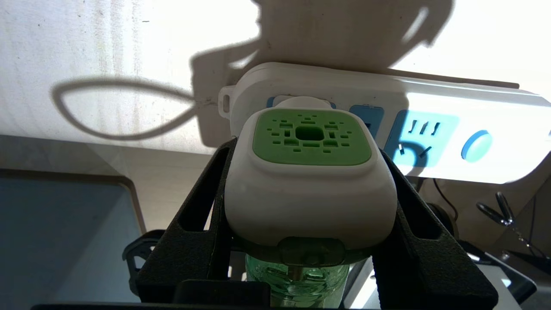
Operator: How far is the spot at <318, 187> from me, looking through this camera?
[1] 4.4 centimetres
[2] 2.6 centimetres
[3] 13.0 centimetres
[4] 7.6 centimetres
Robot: [4] 7.6 centimetres
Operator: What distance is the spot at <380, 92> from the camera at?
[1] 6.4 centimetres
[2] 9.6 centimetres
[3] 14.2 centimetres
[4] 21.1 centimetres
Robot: [3] 14.2 centimetres
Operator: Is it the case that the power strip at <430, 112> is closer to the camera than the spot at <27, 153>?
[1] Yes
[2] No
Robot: [1] Yes
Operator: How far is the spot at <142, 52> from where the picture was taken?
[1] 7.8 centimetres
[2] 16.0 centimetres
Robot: [2] 16.0 centimetres
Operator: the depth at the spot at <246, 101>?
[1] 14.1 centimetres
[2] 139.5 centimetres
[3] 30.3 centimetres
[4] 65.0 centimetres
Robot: [1] 14.1 centimetres
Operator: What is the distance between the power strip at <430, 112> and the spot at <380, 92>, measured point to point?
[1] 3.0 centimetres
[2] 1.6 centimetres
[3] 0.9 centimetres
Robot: [1] 3.0 centimetres
